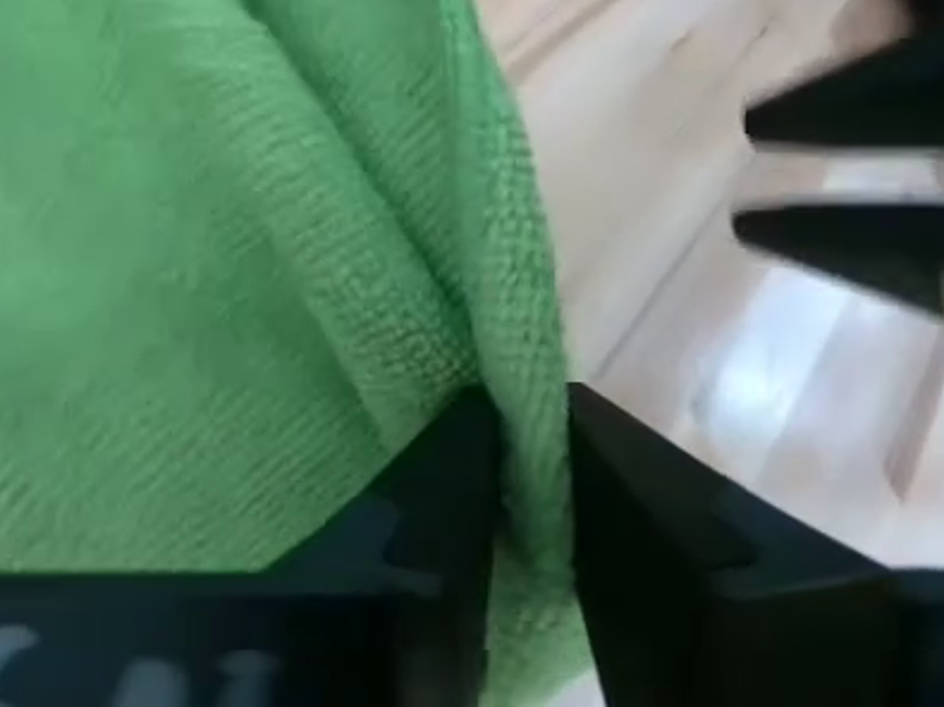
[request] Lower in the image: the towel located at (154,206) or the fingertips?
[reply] In the image, the fingertips appear lower than the towel located at (154,206).
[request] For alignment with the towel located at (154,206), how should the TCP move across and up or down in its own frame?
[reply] To line the gripper up with the towel located at (154,206) in its own frame, it should move 5.8 centimetres to the left and 2.4 centimetres up.
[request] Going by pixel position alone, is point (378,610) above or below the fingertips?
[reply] In the picture, point (378,610) is below the fingertips.
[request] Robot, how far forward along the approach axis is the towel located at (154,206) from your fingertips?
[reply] The approach-axis offset between the TCP and the towel located at (154,206) is 2.6 centimetres.
